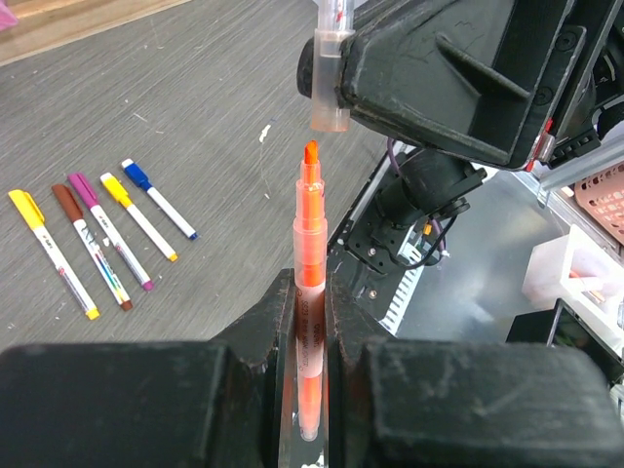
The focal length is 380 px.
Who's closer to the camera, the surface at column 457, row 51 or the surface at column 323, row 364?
The surface at column 457, row 51

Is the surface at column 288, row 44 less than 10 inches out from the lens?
No

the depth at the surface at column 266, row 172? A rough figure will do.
19 inches

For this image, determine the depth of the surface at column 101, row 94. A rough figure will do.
17 inches

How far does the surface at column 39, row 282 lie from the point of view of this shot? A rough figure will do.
14 inches

